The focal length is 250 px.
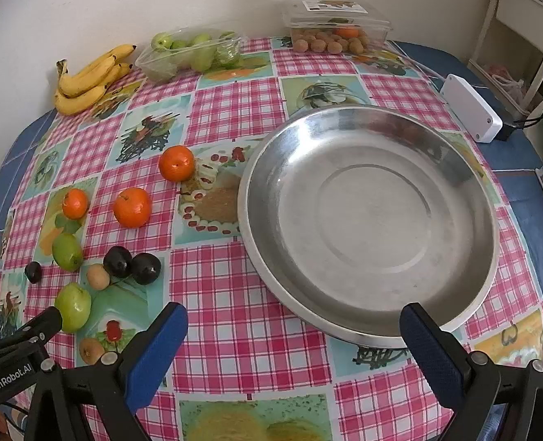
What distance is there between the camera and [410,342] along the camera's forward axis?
0.275 feet

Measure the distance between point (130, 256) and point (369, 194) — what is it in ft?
0.739

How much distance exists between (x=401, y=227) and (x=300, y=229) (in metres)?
0.090

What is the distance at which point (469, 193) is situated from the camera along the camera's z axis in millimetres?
187

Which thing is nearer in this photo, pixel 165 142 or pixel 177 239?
pixel 177 239

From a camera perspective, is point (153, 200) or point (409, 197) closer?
point (409, 197)

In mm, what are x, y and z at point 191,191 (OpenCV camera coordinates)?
(-80, -30, 239)

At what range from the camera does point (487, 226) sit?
0.162 metres

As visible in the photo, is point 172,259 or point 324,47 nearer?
point 172,259

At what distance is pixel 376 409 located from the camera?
0.129 meters

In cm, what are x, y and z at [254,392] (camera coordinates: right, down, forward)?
(-1.5, 12.2, 14.8)

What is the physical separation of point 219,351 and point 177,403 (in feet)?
0.192

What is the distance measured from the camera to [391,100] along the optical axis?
285 millimetres

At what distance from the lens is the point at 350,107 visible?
0.232 metres

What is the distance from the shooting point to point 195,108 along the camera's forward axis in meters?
0.303

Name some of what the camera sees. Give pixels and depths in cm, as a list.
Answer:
- loose fruit group (131, 206): 20.2 cm
- white box (473, 113): 23.6 cm
- large empty steel bowl (369, 221): 20.6 cm

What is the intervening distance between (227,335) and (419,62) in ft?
1.774

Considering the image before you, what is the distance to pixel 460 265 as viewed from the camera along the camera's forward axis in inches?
6.71
